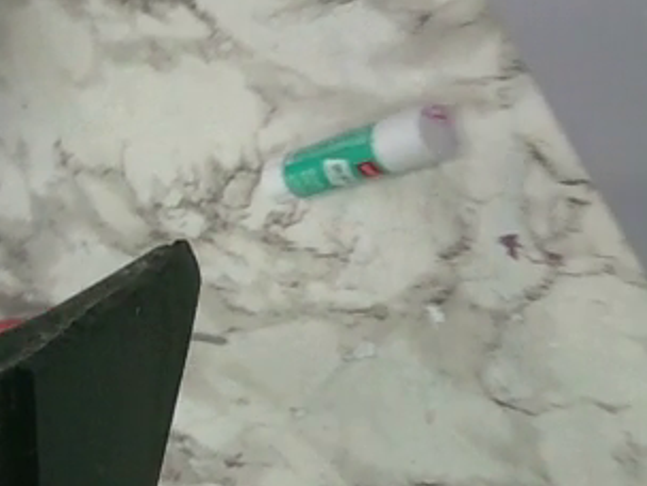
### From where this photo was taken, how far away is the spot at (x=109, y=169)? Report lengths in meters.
Roughly 0.435 meters

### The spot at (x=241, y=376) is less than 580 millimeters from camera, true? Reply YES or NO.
YES

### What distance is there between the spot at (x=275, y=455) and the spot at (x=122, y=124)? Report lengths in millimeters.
Roughly 173 millimeters

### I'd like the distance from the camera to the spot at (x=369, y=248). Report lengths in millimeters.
Roughly 336 millimeters

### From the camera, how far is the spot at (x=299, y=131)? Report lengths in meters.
Roughly 0.345 meters

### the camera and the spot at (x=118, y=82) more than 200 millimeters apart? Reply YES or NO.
YES

